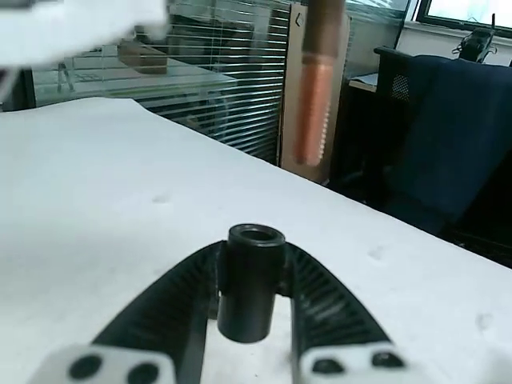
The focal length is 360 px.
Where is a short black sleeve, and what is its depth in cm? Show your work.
Pixel: (250, 280)
Opposite edges: (254, 224), (254, 342)
Size in the image = 342 - 224 = 118 px
Real size ≈ 4.0 cm
Depth = focal length × real size / size in the image = 360 × 4.0 / 118 = 12.2 cm
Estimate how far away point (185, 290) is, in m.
0.098
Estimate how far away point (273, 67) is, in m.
1.168
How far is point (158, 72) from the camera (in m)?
0.885
